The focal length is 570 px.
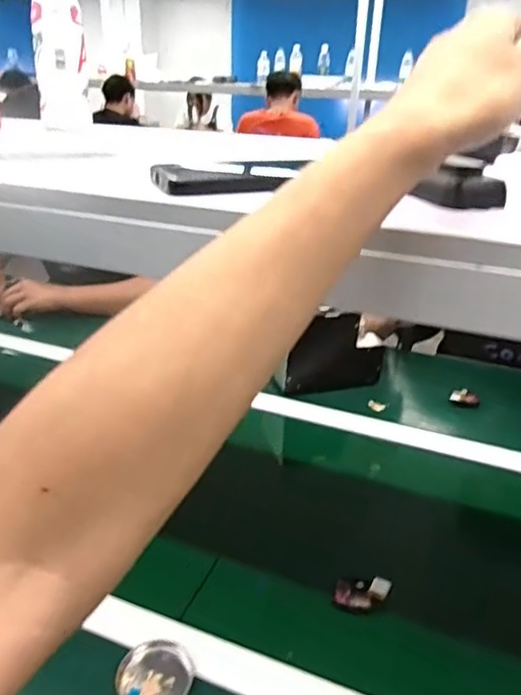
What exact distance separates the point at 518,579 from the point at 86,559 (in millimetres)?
1102

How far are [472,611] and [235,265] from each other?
111.4 cm

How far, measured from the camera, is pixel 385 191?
24.9cm

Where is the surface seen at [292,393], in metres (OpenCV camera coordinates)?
(0.053, 0.076, 0.936)

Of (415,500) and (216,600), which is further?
(415,500)

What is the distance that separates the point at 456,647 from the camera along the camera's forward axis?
0.56 m

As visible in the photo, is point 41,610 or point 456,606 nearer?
point 41,610

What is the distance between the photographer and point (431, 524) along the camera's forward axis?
113.0 cm

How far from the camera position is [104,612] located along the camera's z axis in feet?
1.75

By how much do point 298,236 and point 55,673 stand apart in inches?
17.60

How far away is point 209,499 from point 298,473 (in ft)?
0.62

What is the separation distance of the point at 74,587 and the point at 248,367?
0.332ft

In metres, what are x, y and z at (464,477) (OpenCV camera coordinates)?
(0.389, 0.248, 1.092)

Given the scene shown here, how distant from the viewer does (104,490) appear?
0.20 metres

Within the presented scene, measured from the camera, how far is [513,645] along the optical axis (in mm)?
1057

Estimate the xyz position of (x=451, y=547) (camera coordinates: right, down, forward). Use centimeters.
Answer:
(37.6, 39.4, 112.7)

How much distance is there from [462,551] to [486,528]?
66 mm

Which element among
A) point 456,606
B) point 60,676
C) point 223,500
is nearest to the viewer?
point 60,676

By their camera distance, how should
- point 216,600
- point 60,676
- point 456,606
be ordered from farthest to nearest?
point 456,606 > point 216,600 > point 60,676

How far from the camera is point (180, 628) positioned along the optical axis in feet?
1.83

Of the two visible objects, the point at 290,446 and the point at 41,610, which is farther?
the point at 290,446

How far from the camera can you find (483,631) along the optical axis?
42.75 inches

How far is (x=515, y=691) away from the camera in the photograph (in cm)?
53.8
